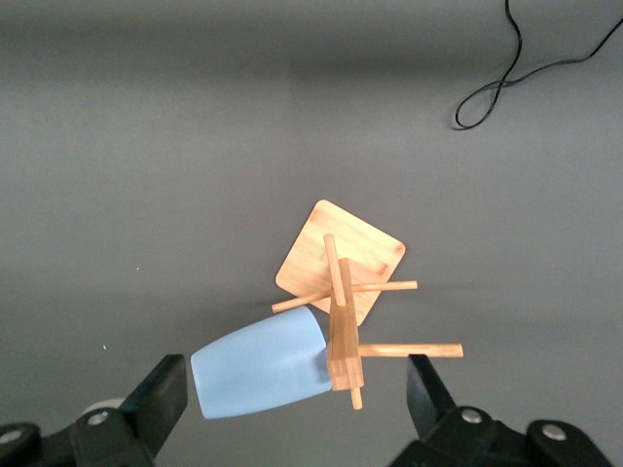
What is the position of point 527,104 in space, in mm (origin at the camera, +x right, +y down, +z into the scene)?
(330, -203, 580)

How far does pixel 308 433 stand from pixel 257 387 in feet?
1.464

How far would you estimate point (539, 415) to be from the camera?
2.128 feet

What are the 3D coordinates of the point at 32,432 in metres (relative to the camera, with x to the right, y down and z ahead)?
(-0.075, 0.052, 0.099)

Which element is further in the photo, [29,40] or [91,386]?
[91,386]

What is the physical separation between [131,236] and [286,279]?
0.275m

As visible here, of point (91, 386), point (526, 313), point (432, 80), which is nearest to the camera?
point (432, 80)

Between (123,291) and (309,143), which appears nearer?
(309,143)

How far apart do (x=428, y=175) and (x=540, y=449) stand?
54.6 centimetres

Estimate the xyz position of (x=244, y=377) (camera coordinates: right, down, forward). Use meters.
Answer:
(-0.055, 0.113, 0.296)

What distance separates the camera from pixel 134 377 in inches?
26.53

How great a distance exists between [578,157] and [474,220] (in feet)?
0.611

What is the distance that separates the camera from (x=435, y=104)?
586mm

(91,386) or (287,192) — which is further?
(91,386)

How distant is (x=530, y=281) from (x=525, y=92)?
30.1cm

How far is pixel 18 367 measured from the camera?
0.683 metres

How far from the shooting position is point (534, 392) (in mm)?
643

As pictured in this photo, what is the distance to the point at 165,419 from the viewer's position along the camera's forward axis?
0.437ft

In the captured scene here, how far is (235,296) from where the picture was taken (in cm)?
64.4

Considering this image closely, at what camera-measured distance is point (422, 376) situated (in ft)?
0.429

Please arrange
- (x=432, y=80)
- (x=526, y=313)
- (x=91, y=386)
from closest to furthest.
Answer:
(x=432, y=80) < (x=526, y=313) < (x=91, y=386)

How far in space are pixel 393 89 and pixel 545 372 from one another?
1.767 feet

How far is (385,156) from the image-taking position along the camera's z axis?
23.63 inches
